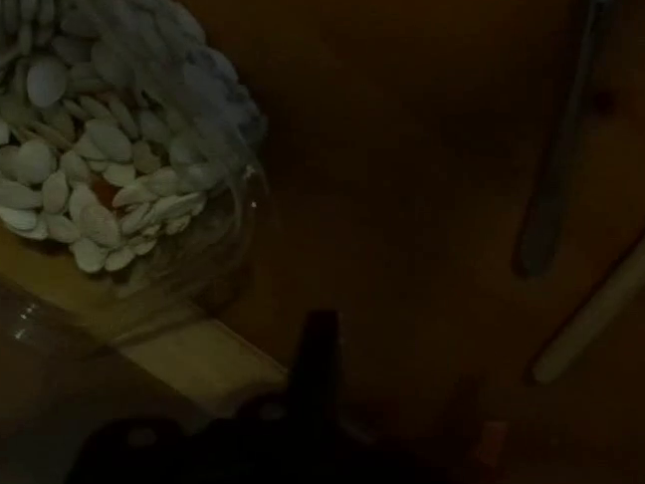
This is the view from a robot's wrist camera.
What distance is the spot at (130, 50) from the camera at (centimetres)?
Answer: It's about 25.0 centimetres away.
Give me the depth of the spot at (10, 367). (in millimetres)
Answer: Looks like 342 millimetres.
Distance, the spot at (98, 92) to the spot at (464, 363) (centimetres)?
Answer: Estimated: 19.0 centimetres.
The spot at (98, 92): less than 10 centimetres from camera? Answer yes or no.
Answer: No.
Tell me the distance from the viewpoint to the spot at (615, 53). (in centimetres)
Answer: Approximately 23.6 centimetres.
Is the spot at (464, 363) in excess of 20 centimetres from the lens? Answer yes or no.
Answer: Yes.
